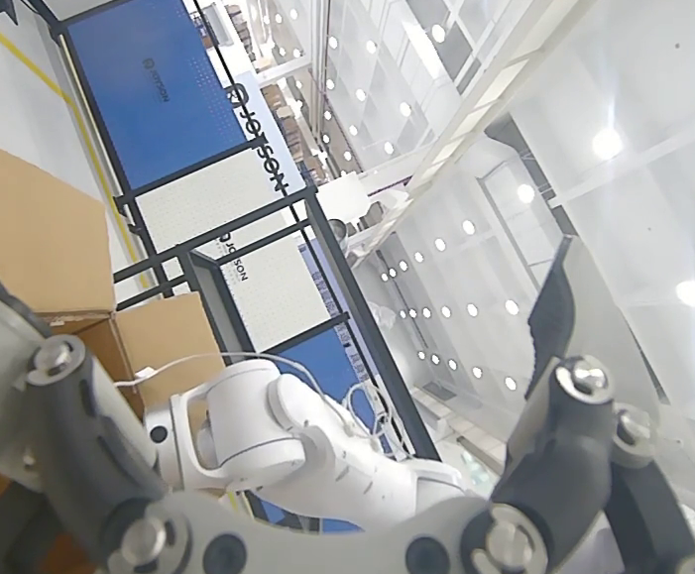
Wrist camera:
| point (30,233) or point (369,100) in front | Point (30,233) |
| which nearer point (3,15) or point (377,191) | Point (3,15) |
| viewer distance to point (324,370) | 3.2 m |
| point (369,100) distance from point (96,9) | 4.0 m |
| Euclidean distance point (3,15) to point (30,233) | 3.0 m |
